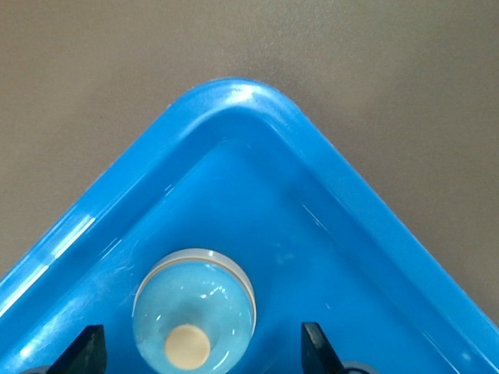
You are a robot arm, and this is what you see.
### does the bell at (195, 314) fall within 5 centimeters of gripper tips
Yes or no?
yes

